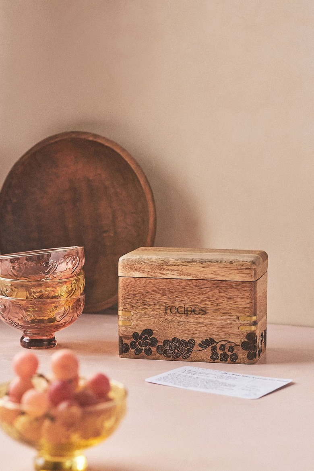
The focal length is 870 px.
So how far away from us is the recipe card at pixel 219,382 in this picture? (Unit: mm)
1041 millimeters

So how far away from us is the glass bowl foot at pixel 38,342 in this picture? (Unit: mm)
1203 millimeters

So how far away from us is the recipe box lid at pixel 194,263 in this picture? (Unit: mm)
1122 millimeters

So how far away from us is the pink grape at pixel 64,364 in this picture? (Unit: mm)
769 millimeters

So how far away from us is the wooden recipe box at pixel 193,304 in this picture? (Unit: mm)
1128 millimeters

So how far away from us is the spot at pixel 148,397 in this picture? (Unit: mm)
995 millimeters

